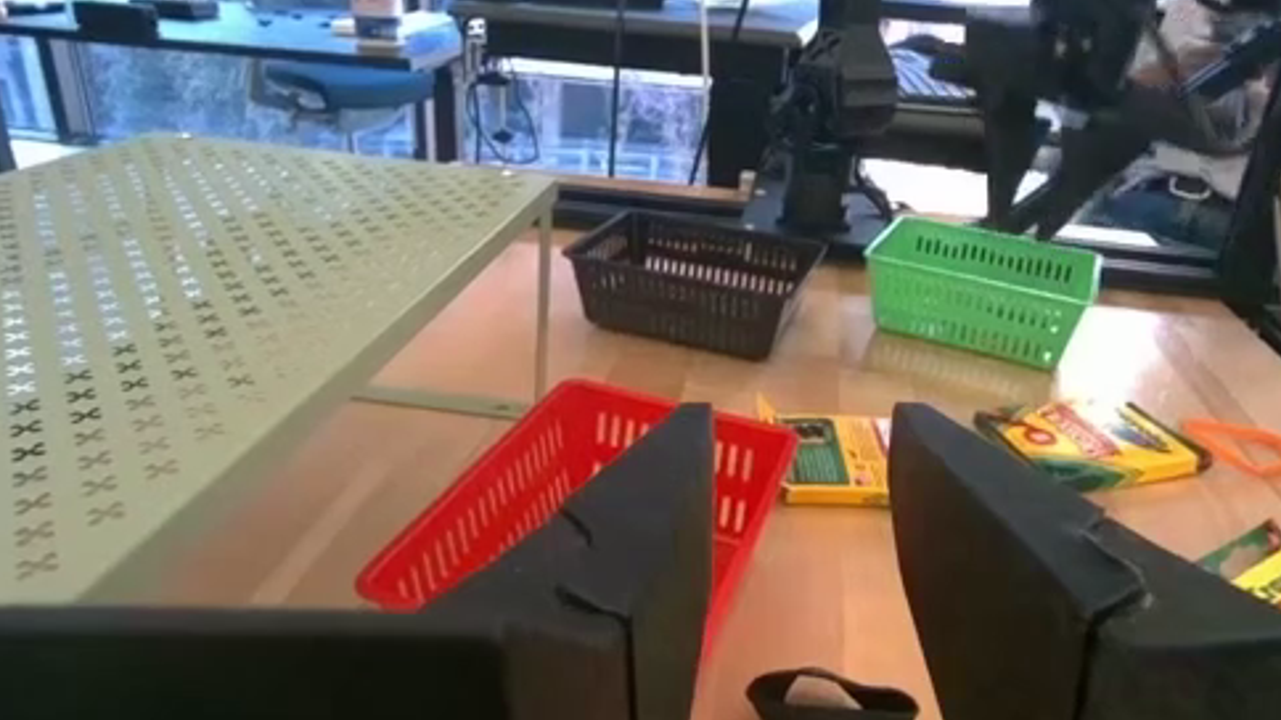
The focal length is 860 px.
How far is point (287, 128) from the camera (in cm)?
283.1
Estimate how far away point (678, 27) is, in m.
1.073
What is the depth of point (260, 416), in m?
0.210
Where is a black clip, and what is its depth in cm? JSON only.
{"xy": [832, 708], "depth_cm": 28.4}
